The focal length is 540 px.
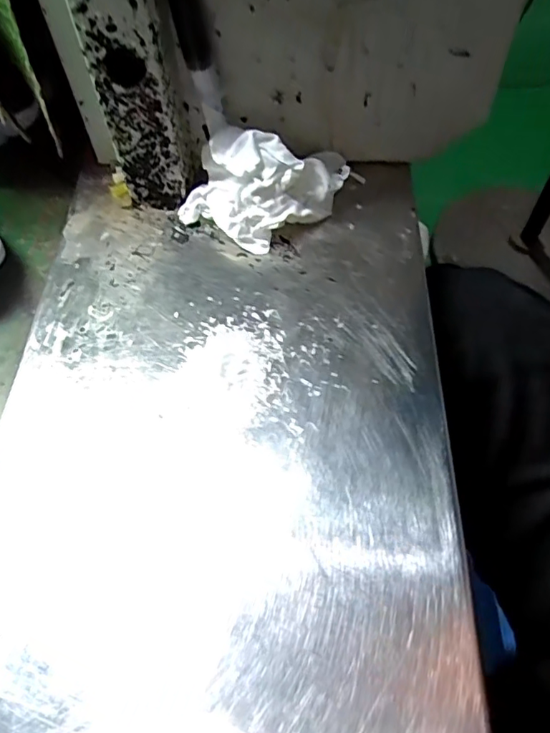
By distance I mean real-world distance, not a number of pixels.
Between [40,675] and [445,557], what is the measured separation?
183 mm

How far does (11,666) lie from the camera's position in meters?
0.230

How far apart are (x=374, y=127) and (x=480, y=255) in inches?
34.26

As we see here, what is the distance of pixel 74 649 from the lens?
0.762ft

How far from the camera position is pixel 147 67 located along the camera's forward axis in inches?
11.25

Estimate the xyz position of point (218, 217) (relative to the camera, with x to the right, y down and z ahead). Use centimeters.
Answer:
(-3.5, -9.2, 33.8)

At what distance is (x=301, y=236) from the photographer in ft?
1.137

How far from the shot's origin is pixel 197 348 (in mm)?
307

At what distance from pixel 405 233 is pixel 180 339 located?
158 millimetres

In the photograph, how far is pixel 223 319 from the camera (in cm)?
31.8

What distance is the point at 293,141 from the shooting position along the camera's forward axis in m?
0.364

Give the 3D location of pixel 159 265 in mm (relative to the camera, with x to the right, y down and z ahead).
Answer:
(-72, -63, 340)

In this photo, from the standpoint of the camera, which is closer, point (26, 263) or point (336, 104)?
point (336, 104)

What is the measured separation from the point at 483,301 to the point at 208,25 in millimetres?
243

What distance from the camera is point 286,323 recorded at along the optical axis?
31.4 centimetres

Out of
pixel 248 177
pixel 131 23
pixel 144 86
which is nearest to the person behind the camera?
pixel 131 23

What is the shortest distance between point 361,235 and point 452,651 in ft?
0.769

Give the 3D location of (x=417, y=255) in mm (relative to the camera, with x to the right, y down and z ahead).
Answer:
(88, -69, 336)

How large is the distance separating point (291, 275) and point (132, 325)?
0.326ft

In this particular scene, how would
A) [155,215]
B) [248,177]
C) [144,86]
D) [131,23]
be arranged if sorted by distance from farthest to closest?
[155,215]
[248,177]
[144,86]
[131,23]

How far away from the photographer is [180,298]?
12.82 inches

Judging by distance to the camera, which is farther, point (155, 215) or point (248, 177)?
point (155, 215)

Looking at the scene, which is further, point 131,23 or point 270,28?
point 270,28
